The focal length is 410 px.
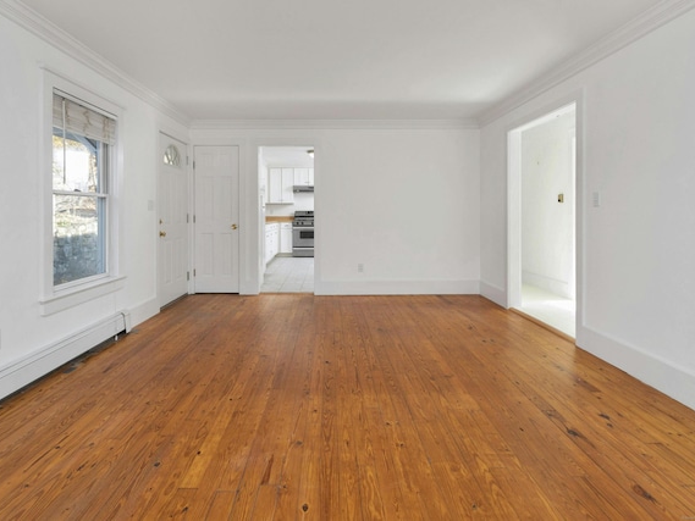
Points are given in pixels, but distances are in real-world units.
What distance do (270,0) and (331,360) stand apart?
2461mm

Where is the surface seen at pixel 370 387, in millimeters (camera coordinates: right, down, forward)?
(144, 804, 2606)

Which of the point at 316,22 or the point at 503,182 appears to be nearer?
the point at 316,22

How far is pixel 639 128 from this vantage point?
9.33ft

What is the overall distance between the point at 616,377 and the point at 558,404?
74 cm

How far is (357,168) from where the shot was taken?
568 cm

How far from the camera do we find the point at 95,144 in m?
3.45

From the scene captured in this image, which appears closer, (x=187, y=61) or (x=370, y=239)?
(x=187, y=61)

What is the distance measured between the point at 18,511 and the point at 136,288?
290 centimetres

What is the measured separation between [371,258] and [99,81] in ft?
12.2

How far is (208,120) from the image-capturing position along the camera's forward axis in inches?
215

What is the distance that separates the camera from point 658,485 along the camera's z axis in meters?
1.67

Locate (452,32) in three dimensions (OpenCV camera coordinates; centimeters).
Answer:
(75, -165, 299)

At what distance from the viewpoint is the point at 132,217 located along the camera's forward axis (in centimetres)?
401

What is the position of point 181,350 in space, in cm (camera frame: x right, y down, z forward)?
(-136, 74, 331)

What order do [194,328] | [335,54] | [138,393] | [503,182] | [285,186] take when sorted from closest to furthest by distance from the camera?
[138,393], [335,54], [194,328], [503,182], [285,186]

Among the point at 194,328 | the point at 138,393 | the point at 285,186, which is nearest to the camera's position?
the point at 138,393

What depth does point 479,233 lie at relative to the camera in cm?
583

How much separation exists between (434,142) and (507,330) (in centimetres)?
290

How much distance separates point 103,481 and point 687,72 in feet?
12.1

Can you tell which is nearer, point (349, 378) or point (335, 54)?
point (349, 378)

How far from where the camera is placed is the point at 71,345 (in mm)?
3003

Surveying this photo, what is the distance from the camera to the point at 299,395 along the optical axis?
2.47m
